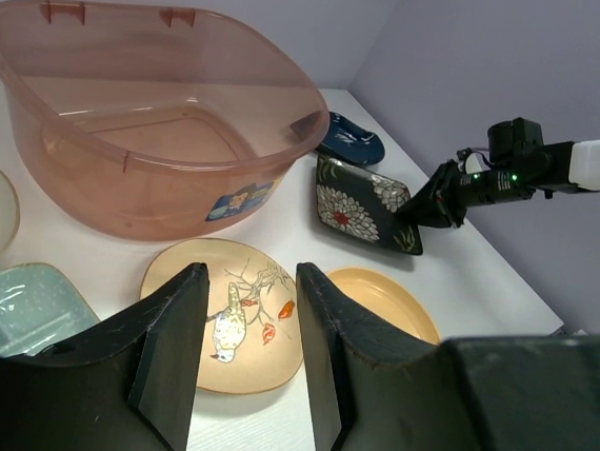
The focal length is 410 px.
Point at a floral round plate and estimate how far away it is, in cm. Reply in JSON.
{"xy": [253, 352], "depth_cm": 46.1}
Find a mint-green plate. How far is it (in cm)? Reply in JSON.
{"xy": [23, 308], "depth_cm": 38.7}
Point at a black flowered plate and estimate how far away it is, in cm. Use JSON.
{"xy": [358, 199], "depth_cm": 73.0}
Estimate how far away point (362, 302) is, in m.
0.571
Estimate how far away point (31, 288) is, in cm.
39.7
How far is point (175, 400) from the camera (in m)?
0.098
